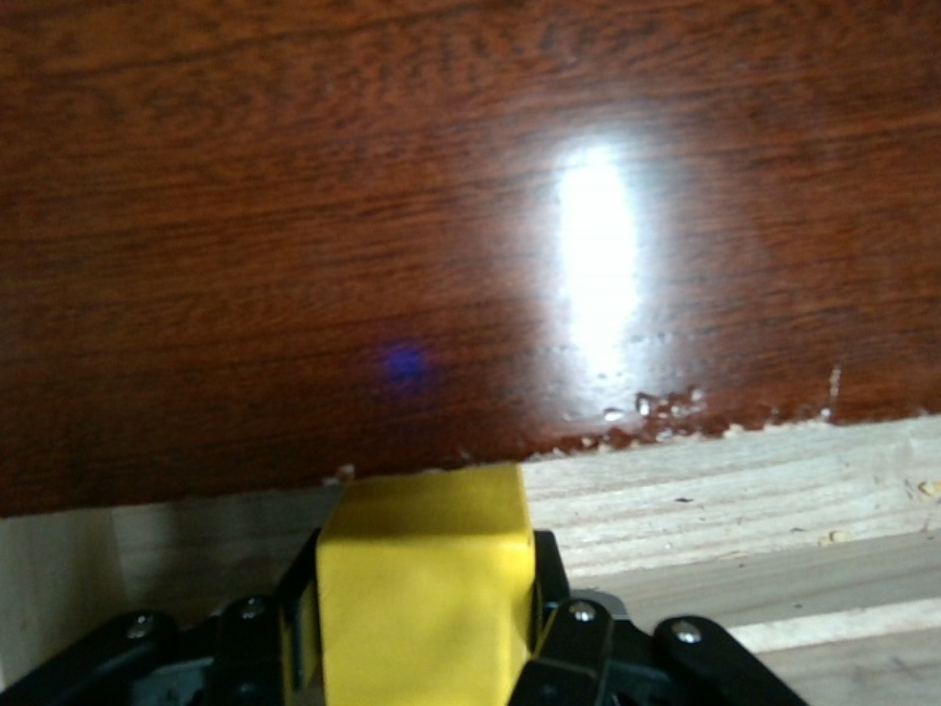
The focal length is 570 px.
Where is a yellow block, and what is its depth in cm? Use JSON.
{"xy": [427, 558], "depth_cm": 12.9}
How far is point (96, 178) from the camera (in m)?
0.098
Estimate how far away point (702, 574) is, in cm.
19.4
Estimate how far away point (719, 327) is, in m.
0.106
